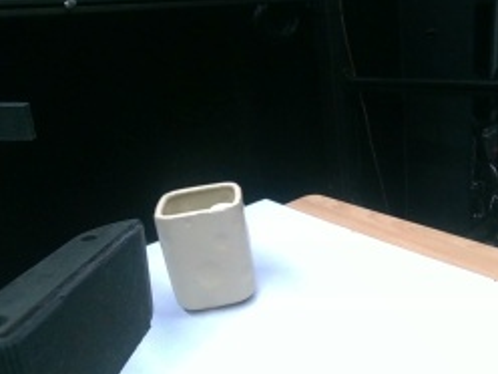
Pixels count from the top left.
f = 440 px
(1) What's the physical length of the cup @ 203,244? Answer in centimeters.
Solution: 13.4
